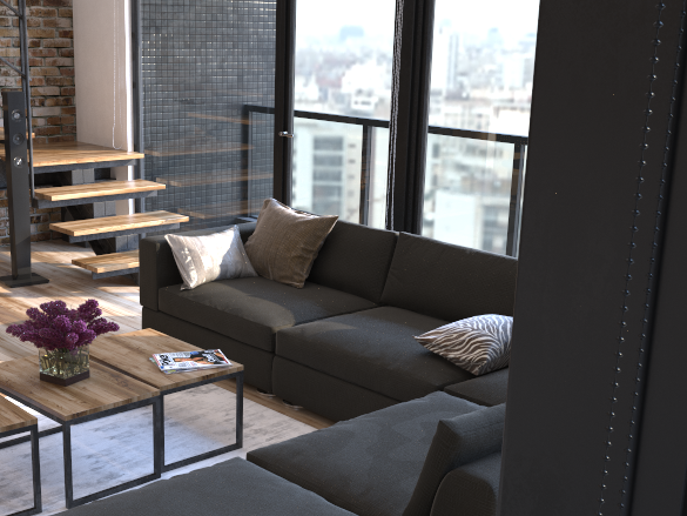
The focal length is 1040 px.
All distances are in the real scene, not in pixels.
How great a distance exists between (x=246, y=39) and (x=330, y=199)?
1176 mm

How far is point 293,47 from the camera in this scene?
620 cm

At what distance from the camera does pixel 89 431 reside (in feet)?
13.9

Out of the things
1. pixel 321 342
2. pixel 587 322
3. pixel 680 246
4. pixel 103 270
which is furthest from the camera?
pixel 103 270

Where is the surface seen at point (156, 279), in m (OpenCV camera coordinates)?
(-0.94, 0.11, 5.23)

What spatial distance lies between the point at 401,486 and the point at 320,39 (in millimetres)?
3595

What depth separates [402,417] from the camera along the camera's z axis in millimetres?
3506

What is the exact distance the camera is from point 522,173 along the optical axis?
5.15 m

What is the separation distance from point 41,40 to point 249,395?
13.2 ft

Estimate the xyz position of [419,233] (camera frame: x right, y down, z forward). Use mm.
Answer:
(411, -131, 5675)

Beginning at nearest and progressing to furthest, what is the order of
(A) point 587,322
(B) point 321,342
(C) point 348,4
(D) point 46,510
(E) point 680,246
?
(E) point 680,246
(A) point 587,322
(D) point 46,510
(B) point 321,342
(C) point 348,4

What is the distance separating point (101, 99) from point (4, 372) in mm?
4088

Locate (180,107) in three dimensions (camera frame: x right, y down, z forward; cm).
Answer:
(-110, -101, 705)

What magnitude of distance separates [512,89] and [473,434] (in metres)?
2.82

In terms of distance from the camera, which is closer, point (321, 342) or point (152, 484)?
point (152, 484)

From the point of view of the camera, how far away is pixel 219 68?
670cm

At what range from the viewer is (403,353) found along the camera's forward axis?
4233 mm

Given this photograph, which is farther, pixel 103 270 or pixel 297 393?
pixel 103 270

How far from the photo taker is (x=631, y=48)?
24.4 inches

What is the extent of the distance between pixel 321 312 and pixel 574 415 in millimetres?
4220

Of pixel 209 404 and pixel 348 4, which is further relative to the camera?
pixel 348 4

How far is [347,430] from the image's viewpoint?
338cm

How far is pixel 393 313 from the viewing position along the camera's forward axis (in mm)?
4840
